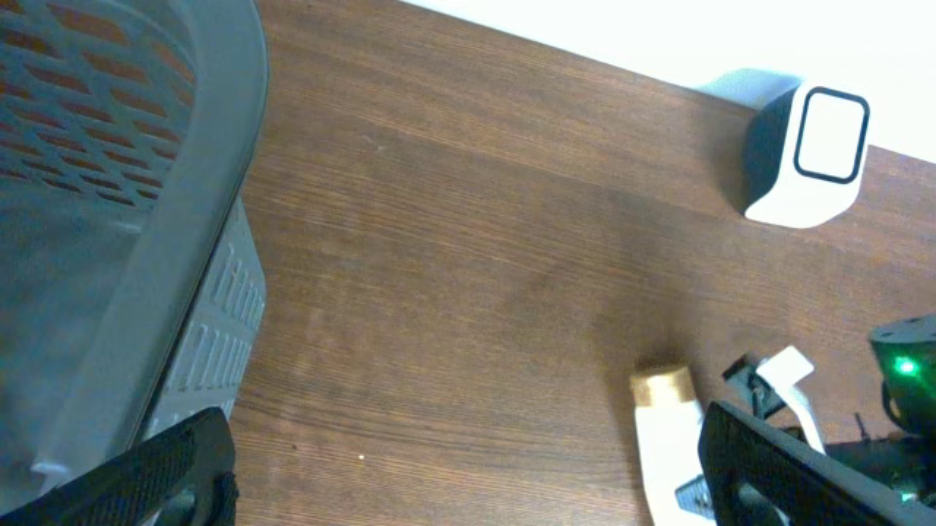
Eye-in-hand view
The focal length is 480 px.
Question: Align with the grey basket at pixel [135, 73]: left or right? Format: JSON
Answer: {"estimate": "left"}

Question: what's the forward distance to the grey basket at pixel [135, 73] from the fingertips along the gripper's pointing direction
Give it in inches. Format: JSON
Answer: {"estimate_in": 5.9}

